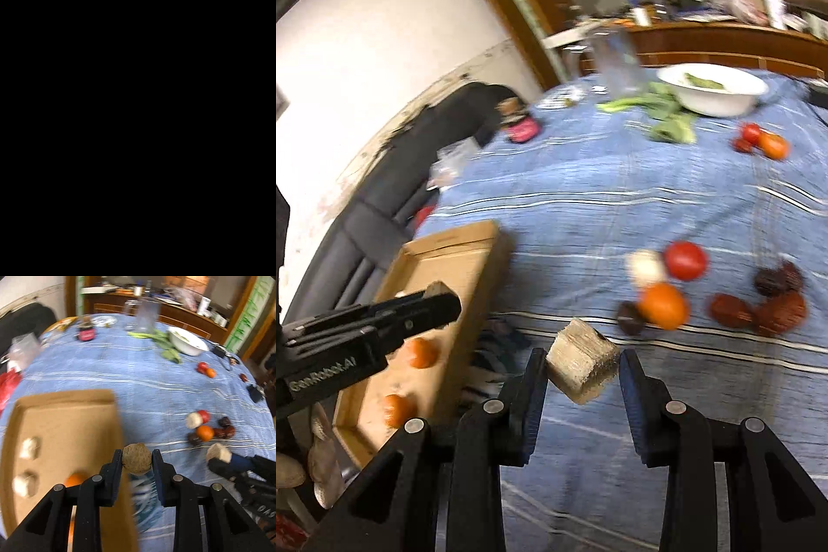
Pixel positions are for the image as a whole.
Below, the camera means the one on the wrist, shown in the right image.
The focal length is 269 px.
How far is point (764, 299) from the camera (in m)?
0.161
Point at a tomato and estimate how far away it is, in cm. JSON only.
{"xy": [685, 259], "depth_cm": 18.0}
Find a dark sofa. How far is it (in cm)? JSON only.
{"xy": [380, 194], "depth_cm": 85.8}
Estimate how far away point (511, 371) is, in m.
0.210
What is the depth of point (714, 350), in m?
0.161
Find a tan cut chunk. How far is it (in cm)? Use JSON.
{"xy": [582, 367], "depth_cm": 10.4}
